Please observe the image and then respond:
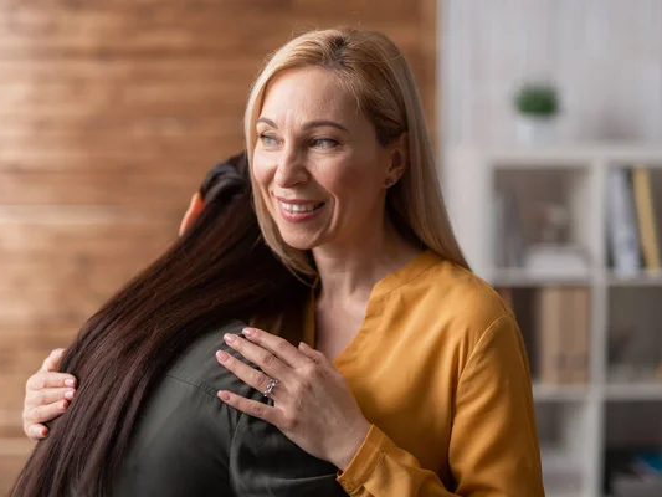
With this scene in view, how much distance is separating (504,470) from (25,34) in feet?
9.13

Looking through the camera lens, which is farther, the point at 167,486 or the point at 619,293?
the point at 619,293

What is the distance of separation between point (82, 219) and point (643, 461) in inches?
94.6

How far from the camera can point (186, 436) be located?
1.28m

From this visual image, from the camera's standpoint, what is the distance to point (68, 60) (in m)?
3.50

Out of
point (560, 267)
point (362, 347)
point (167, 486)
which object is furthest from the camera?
point (560, 267)

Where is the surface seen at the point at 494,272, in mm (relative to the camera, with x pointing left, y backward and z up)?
(-602, -3312, -89)

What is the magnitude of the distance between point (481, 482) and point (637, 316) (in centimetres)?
255

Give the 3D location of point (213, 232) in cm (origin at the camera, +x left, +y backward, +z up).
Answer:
(23, -173, 3)

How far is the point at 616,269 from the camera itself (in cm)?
338

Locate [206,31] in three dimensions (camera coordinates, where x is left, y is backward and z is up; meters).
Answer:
(0.49, -3.52, 0.85)

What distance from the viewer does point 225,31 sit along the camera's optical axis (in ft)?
11.5

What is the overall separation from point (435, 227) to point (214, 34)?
2.14 metres

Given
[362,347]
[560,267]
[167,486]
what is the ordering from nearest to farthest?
1. [167,486]
2. [362,347]
3. [560,267]

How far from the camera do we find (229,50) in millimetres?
3525

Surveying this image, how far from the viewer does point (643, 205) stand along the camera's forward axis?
10.9 ft

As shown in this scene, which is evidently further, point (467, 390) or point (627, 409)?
point (627, 409)

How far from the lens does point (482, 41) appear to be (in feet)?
11.7

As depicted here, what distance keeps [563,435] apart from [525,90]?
1.39 m

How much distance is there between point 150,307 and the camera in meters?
1.52

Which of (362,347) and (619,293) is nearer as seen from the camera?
(362,347)

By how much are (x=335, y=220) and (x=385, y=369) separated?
270 millimetres

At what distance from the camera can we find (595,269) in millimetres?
3338
